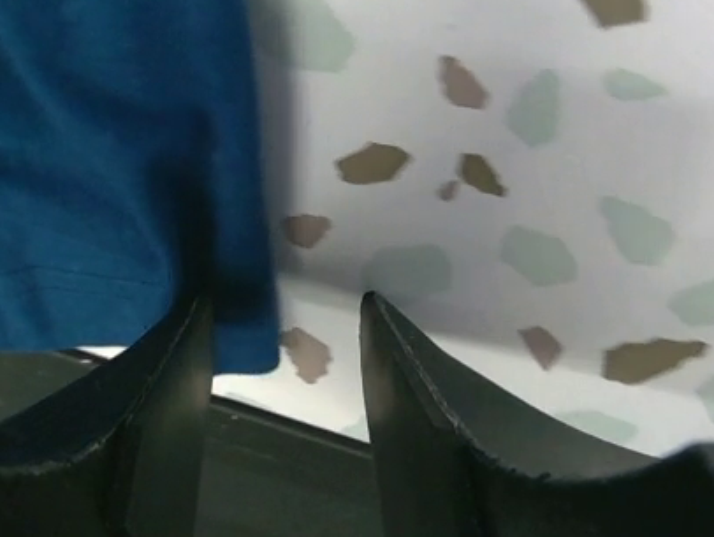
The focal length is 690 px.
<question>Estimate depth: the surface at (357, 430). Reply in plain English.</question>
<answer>From the lens, the surface at (357, 430) is about 189 mm away.</answer>
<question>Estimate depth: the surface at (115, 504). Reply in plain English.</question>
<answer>From the lens, the surface at (115, 504) is about 66 mm away.</answer>
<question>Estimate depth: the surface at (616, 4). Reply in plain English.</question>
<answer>From the lens, the surface at (616, 4) is about 95 mm away.</answer>
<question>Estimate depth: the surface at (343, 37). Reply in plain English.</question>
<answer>From the lens, the surface at (343, 37) is about 108 mm away.</answer>
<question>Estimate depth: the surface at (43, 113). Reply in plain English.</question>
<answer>From the lens, the surface at (43, 113) is about 125 mm away.</answer>
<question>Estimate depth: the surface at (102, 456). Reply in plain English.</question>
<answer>From the lens, the surface at (102, 456) is about 63 mm away.</answer>
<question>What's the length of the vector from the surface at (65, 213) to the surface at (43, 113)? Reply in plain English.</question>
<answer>A string stretched from the surface at (65, 213) to the surface at (43, 113) would measure 25 mm.</answer>
